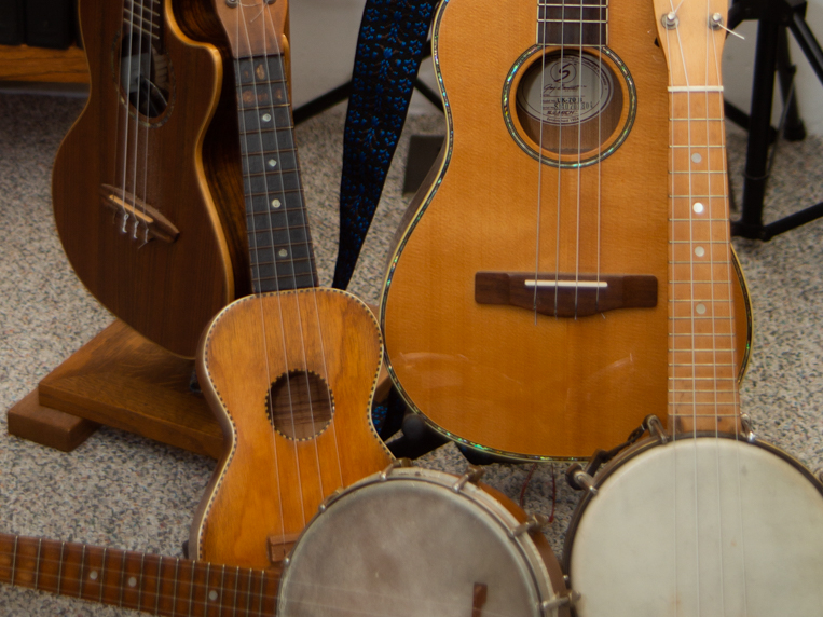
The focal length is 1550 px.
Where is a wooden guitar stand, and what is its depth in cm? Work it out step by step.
Pixel: (120, 398)
Edge pixels: (13, 406), (205, 400)
Apparent size = √((205 - 13)² + (406 - 400)²) = 192 px
True size ≈ 16.2 cm
Depth = focal length × true size / apparent size = 1550 × 16.2 / 192 = 130.8 cm
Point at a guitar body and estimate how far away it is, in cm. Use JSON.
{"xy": [533, 235], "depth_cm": 112.7}
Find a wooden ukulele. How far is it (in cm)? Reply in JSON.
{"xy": [287, 318], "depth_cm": 111.8}
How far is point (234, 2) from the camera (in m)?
1.116
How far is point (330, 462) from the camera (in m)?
1.097
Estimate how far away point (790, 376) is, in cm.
136.9
